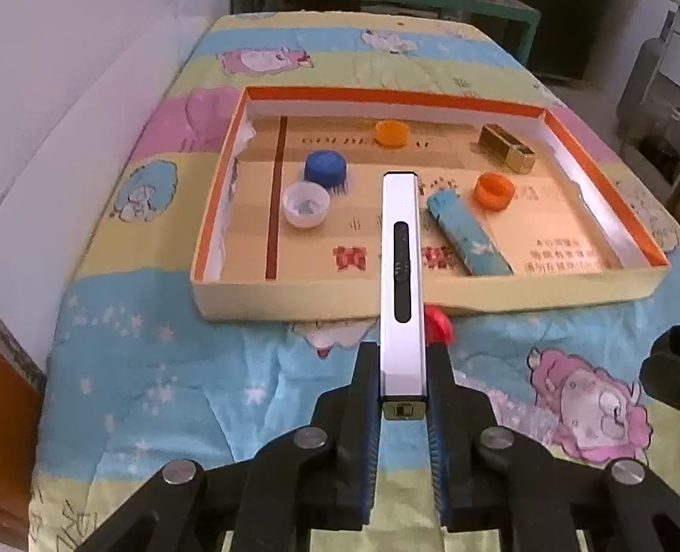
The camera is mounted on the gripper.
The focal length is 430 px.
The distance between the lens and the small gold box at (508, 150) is 0.334 m.
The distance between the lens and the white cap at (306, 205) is 0.278 m.
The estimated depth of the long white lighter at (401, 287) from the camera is 0.117 m.
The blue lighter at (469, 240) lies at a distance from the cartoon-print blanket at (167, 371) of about 0.191 m.
